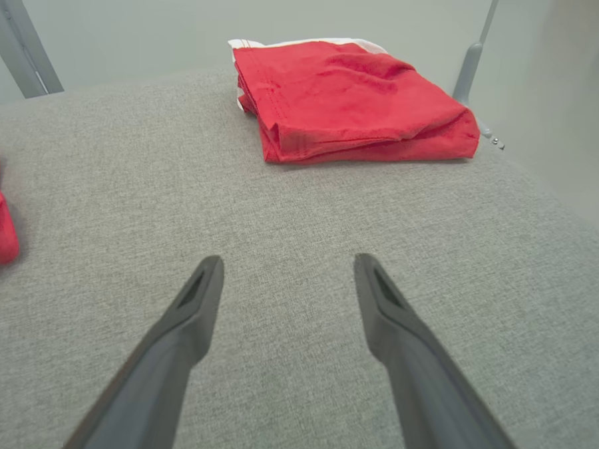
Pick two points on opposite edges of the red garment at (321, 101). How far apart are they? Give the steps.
Physical size ≈ 17.2 cm
Edges: (241, 104), (451, 98)
Size in pixels = √((451 − 241)² + (104 − 98)²) = 210 px
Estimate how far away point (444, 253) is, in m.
0.193
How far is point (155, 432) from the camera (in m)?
0.065
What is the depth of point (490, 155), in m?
0.257
